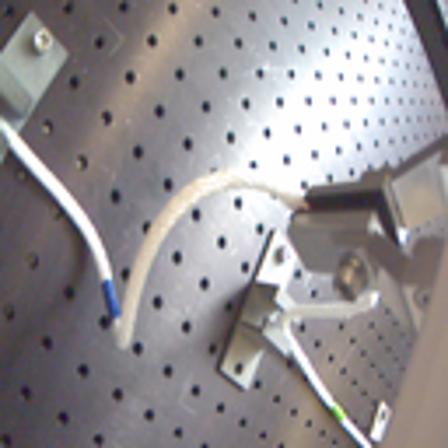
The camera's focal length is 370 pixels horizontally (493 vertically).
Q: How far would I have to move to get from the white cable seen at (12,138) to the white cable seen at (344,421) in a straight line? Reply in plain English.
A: Approximately 33 centimetres.
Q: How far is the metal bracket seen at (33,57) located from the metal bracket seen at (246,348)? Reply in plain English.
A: I get 20 centimetres.
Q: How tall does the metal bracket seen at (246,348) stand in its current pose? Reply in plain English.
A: Its top is 3 centimetres up.
